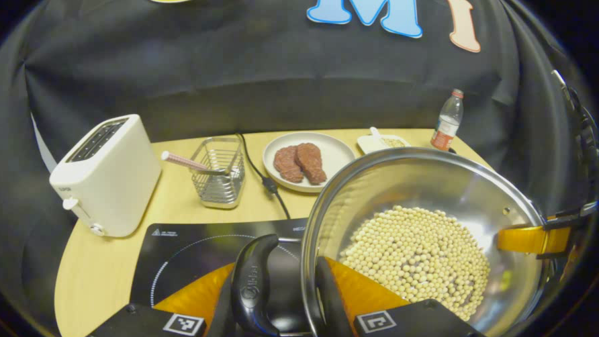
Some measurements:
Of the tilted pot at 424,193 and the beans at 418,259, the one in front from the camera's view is the beans.
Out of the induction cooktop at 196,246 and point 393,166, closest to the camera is point 393,166.
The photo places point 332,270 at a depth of 120mm.
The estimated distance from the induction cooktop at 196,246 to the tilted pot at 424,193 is 316mm.
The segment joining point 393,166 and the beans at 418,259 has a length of 120mm.
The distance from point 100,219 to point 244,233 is 267mm.
